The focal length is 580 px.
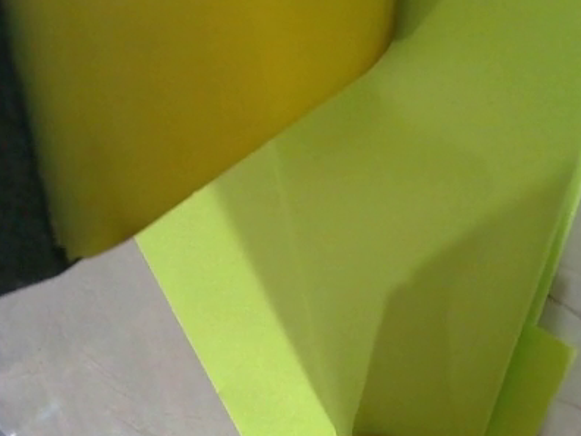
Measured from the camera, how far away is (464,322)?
0.07 metres

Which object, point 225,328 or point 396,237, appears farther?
point 225,328

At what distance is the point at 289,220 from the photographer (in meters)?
0.08

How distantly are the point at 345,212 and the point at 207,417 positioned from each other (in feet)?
0.23

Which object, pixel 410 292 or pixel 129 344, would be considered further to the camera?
pixel 129 344

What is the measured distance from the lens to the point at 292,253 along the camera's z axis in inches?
3.36

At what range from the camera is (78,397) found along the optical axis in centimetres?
17.1

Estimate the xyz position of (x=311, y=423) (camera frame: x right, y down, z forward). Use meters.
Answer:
(0.004, 0.035, 0.096)

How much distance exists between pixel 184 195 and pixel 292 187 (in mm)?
36

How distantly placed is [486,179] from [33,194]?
0.140ft

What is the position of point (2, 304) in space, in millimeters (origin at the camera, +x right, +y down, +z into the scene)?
(-90, 27, 189)

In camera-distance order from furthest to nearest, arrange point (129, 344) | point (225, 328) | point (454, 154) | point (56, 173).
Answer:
1. point (129, 344)
2. point (225, 328)
3. point (454, 154)
4. point (56, 173)

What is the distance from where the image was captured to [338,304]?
0.08m

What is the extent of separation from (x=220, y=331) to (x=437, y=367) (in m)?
0.04

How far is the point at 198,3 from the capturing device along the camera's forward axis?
0.04 m

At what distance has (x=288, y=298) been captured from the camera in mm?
89

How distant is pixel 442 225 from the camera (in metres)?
0.07

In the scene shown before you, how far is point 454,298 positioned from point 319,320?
25 mm

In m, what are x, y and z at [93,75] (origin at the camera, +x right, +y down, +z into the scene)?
(-0.012, -0.009, 0.038)

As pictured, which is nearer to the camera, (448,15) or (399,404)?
(448,15)

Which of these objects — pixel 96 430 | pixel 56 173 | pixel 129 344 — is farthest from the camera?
pixel 96 430

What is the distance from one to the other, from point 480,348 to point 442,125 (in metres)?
0.03

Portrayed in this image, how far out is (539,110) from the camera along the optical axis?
0.178 feet
